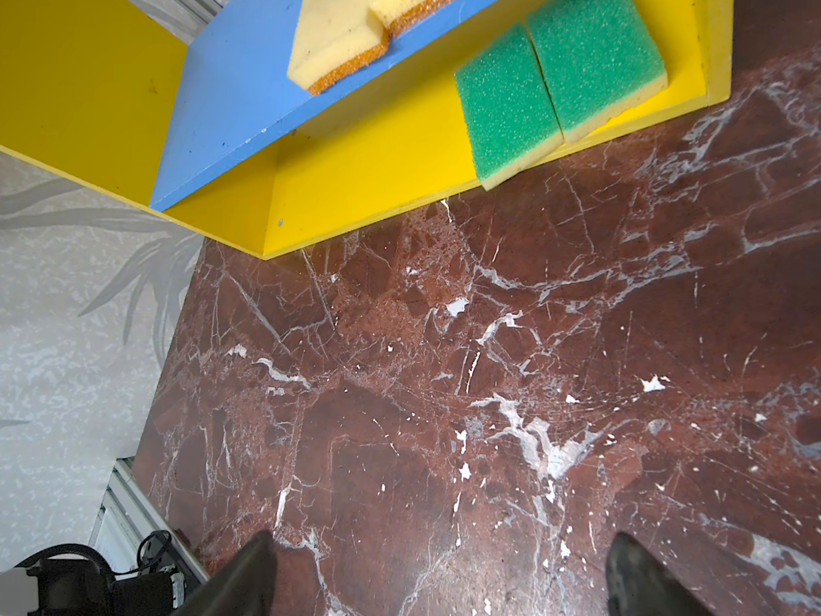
Please give the horizontal and the vertical move that line up the jaws with the blue board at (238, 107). Slide 17 centimetres left and 9 centimetres up.
left or right of the gripper, the green sponge at (596, 49)? Easy: right.
From the fingertips, how far forward (along the gripper axis) is the green sponge at (596, 49)? 27 centimetres in the pointing direction.
How far up or down in the gripper frame must the TCP shift to be aligned with the green sponge at (596, 49)? Shift 12 centimetres up to line up.
